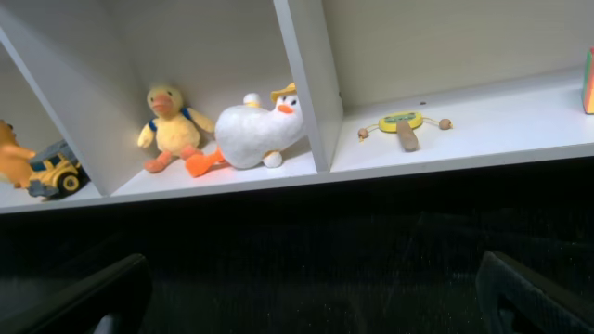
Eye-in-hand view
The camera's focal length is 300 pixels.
**Question:** distance camera pixel column 362, row 276
Reply in plain English.
**Answer:** 29.9 cm or so.

**Question:** distance camera pixel column 493, row 300
Reply in plain English.
**Answer:** 8.5 cm or so.

**Question:** distance camera pixel column 334, row 160
Reply in plain English.
**Answer:** 33.2 cm or so.

**Question:** distance camera pixel column 60, row 88
Reply in plain English.
**Answer:** 37.0 cm or so.

**Question:** distance camera pixel column 294, row 147
Reply in plain English.
**Answer:** 37.6 cm or so.

